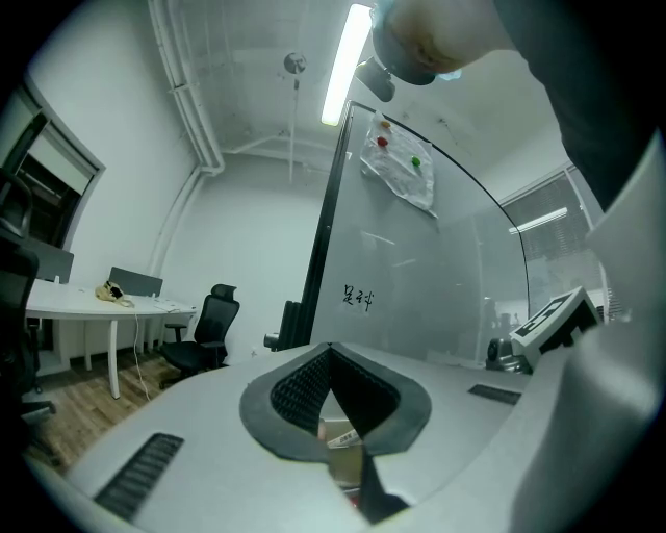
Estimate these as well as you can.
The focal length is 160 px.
Query: Does the surface at [465, 324] lie farther from the camera than the surface at [327, 141]?
Result: nope
Query: How far from the surface at [353, 294] is the surface at [396, 322]? Round it. Reply in plain English.
Result: Straight-line distance, the surface at [396, 322] to the surface at [353, 294]: 0.09 m.
Query: I'd like the distance from the camera to the surface at [237, 186]. Round it. Use a full sentence.
Result: The camera is separated from the surface at [237, 186] by 2.03 m.
Query: For the log: distance between the surface at [468, 216] and the surface at [401, 131]? Round it. Use a full sentence.
Result: The actual distance between the surface at [468, 216] and the surface at [401, 131] is close to 0.32 m.
